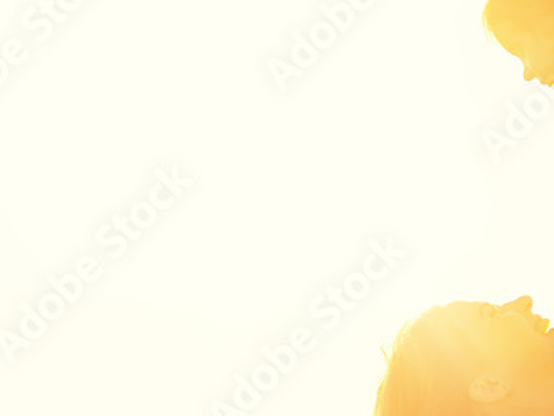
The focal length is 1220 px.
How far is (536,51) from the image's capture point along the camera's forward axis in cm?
314

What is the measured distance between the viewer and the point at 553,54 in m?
3.12

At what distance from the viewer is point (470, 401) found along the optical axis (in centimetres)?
272

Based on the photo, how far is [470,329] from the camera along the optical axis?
9.21ft

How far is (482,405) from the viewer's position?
8.86 feet

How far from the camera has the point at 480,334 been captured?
279 centimetres

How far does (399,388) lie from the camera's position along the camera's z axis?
2.85 meters

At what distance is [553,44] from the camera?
311 cm
